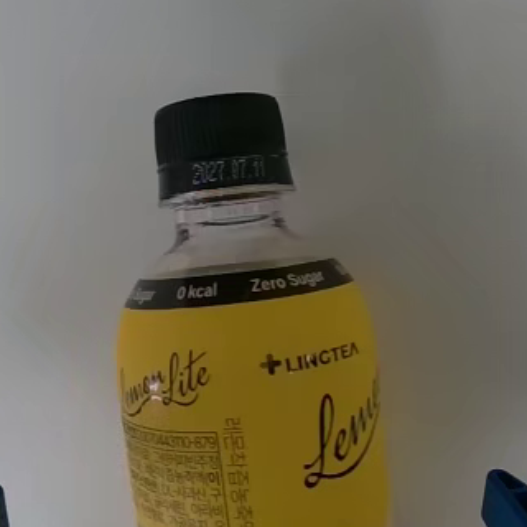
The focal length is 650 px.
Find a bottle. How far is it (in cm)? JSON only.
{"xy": [267, 522], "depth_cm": 13.2}
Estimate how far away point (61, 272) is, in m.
0.208
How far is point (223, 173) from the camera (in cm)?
14.0
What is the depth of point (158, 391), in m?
0.135
